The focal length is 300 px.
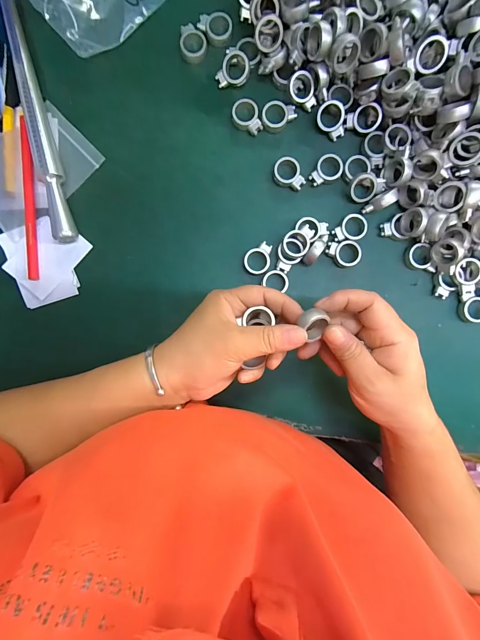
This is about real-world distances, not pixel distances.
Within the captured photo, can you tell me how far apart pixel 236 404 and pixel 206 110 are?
0.996 ft

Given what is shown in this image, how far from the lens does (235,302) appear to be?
0.762 ft

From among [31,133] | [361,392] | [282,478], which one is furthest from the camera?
[31,133]

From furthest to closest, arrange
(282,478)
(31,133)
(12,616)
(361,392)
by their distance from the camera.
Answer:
(31,133)
(361,392)
(282,478)
(12,616)

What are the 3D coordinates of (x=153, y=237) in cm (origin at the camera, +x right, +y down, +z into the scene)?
(-8.8, -8.5, 30.6)

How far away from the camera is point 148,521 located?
0.455 ft

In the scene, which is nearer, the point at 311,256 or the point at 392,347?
the point at 392,347

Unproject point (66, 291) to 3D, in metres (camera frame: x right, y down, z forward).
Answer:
(-0.176, -0.029, 0.304)

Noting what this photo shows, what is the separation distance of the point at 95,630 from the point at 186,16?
44.7 centimetres

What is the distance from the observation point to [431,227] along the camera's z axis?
27.5cm

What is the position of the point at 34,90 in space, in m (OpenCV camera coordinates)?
(-0.196, -0.219, 0.286)

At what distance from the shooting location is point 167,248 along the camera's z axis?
30.7cm

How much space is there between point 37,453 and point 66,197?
236mm

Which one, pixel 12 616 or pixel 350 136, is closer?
pixel 12 616

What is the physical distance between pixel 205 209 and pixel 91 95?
0.16 metres

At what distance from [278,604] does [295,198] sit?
1.003 ft

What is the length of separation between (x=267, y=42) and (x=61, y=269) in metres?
0.30

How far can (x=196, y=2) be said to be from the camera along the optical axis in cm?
29.3

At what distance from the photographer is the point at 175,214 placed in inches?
12.07

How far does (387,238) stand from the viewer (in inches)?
12.01

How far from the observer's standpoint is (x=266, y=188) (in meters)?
0.30

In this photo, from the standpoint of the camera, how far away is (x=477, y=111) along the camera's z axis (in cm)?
26.0

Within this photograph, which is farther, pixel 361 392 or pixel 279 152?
pixel 279 152
